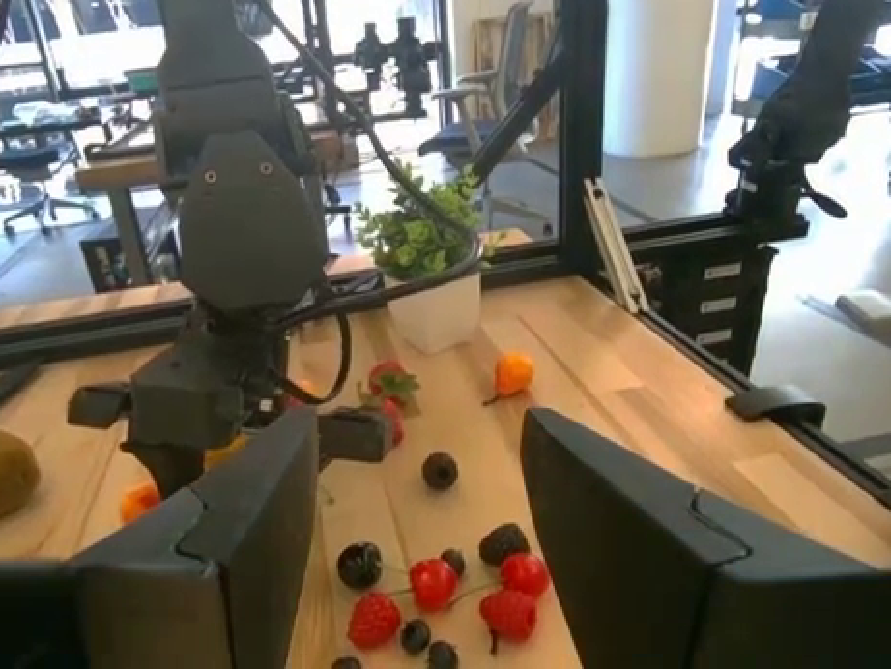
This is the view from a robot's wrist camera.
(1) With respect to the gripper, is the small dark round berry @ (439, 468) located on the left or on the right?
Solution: right
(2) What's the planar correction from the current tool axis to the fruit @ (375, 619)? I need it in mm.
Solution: 9mm left, then 183mm down
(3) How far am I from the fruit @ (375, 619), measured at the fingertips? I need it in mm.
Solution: 231mm
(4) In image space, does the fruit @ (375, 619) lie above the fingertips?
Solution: no
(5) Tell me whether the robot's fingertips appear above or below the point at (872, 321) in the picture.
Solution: below
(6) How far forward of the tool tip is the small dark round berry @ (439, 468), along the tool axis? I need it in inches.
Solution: 9.9in
